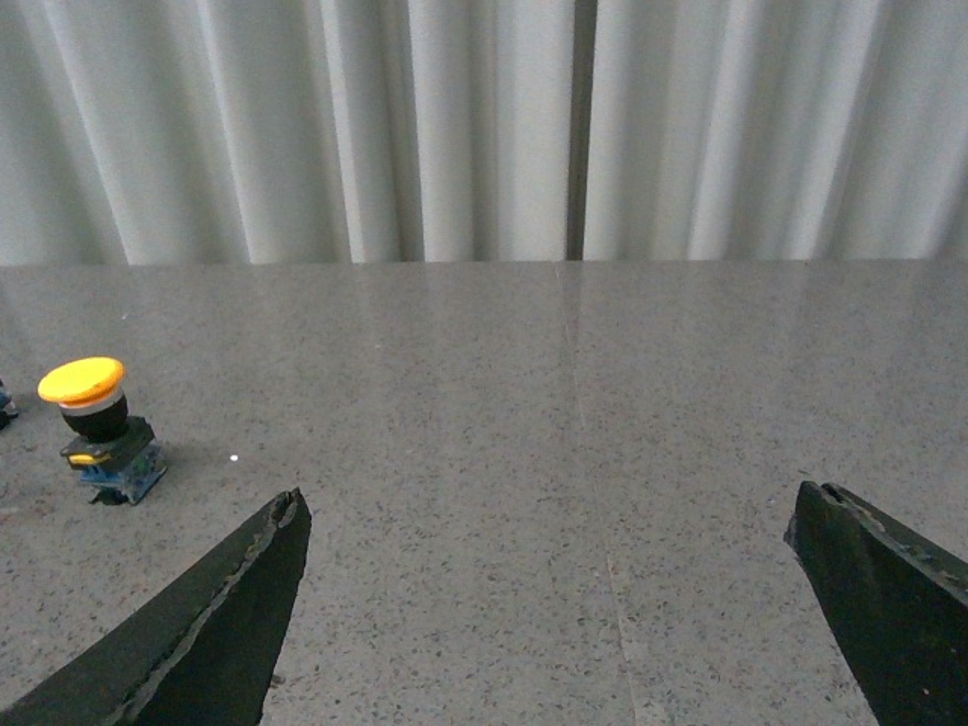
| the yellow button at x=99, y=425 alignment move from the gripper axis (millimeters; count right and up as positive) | (-206, -108) |
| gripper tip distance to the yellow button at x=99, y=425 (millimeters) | 291 |
